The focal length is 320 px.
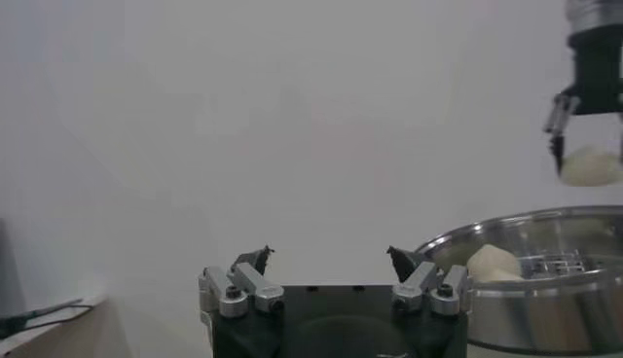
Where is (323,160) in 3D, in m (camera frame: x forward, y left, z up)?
(0.693, -0.023, 0.044)

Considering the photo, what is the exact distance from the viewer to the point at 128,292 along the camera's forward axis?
2.388 ft

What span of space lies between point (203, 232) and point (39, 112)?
46.3 centimetres

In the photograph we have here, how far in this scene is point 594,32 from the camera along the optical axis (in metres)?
0.401

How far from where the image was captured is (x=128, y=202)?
71.7 cm

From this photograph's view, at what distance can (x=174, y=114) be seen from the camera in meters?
0.699

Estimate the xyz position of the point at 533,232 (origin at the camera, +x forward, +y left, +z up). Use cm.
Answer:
(49.4, -34.4, -8.2)

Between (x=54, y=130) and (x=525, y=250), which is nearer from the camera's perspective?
(x=525, y=250)

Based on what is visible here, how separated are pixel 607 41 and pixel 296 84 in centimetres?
49.6

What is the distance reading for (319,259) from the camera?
0.707 meters

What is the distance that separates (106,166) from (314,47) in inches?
21.00

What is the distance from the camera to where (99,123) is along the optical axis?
710 mm

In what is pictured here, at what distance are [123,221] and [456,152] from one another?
760 millimetres

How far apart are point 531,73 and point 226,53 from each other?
25.63 inches

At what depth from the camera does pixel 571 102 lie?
414 millimetres

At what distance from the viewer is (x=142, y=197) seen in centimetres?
71.4

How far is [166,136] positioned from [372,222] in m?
0.489

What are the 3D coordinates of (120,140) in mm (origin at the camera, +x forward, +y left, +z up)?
(709, 431, 89)

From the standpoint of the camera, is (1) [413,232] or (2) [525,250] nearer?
(2) [525,250]

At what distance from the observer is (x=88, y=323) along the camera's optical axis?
737 millimetres
